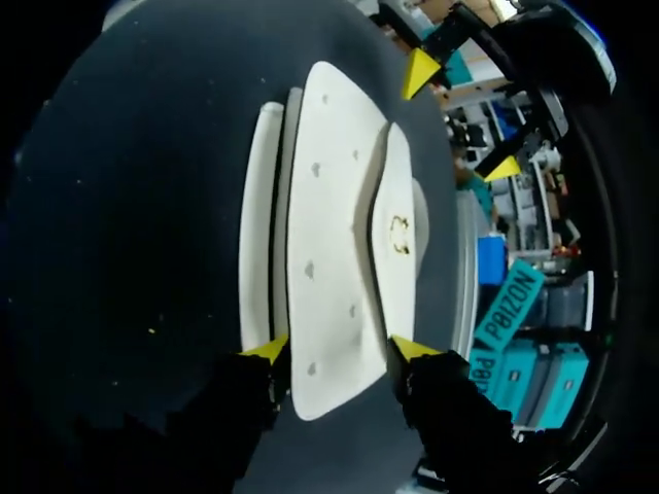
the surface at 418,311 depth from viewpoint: 29.6cm
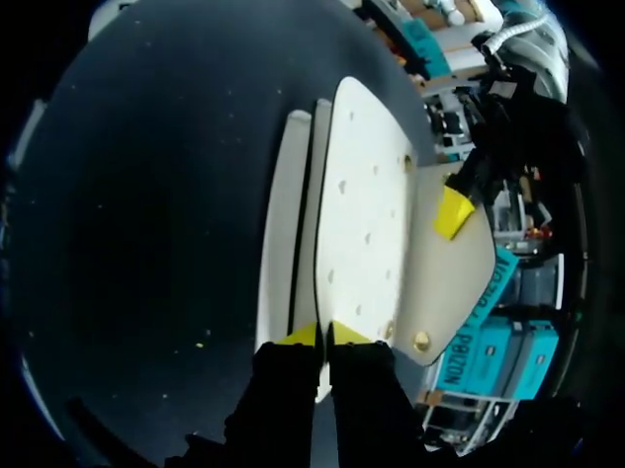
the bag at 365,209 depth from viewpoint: 12.7cm
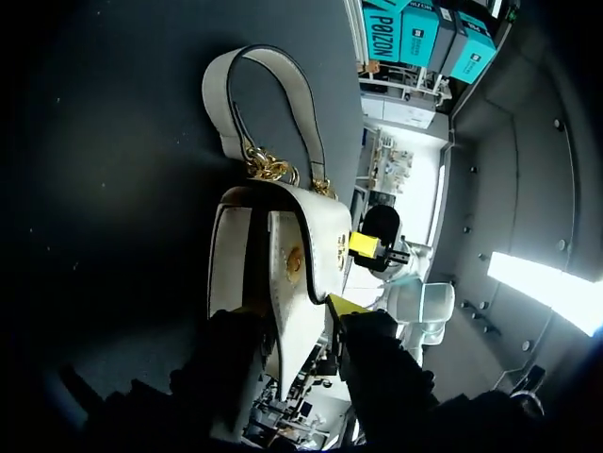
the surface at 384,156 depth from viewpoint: 474.0cm
